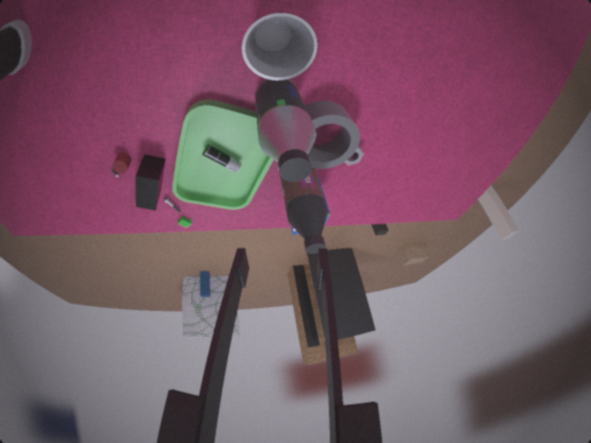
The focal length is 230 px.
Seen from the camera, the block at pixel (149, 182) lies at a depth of 0.319 m.
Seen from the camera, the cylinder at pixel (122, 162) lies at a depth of 0.305 m.
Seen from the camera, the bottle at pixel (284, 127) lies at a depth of 0.207 m.
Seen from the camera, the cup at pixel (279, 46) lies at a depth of 0.236 m.
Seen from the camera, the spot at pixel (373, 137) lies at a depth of 0.396 m.
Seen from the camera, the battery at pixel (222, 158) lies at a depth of 0.356 m.
